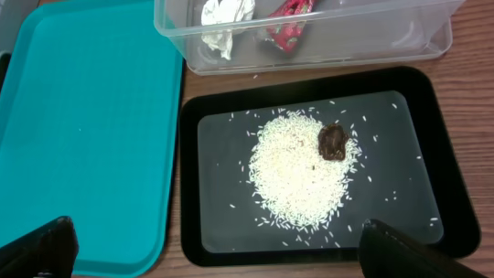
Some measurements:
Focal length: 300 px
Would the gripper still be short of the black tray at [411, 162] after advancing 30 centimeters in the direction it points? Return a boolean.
false
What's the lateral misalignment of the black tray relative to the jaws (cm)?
right by 20.6 centimeters
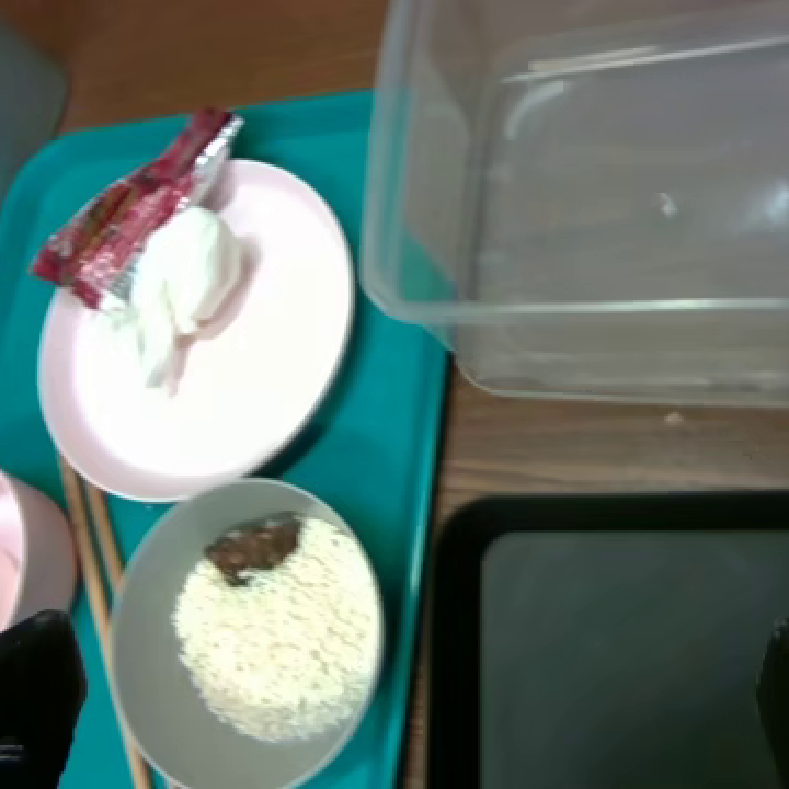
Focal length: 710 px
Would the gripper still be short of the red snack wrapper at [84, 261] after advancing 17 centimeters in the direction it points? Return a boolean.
true
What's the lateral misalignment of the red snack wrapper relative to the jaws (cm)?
left by 18.3 centimeters
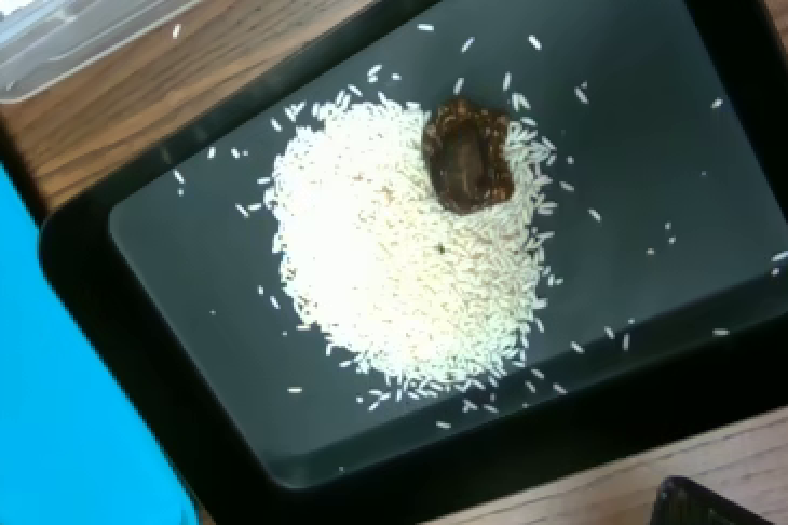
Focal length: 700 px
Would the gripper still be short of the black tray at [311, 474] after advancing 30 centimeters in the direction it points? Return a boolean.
false
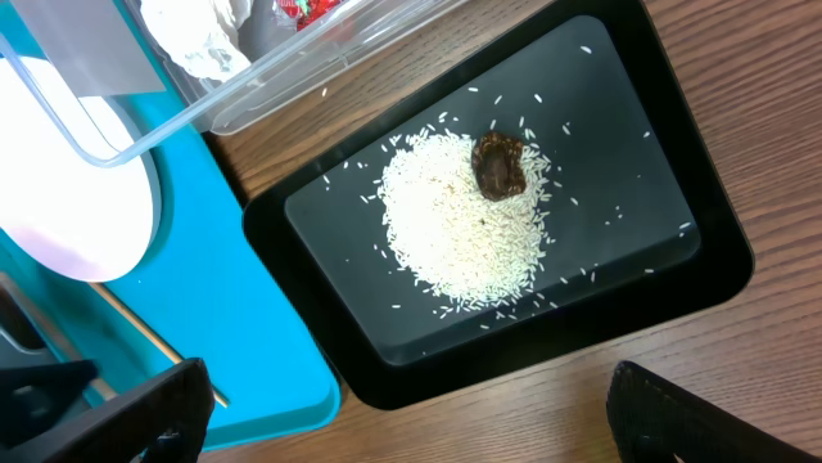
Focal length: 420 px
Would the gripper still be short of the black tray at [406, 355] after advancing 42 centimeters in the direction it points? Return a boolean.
false
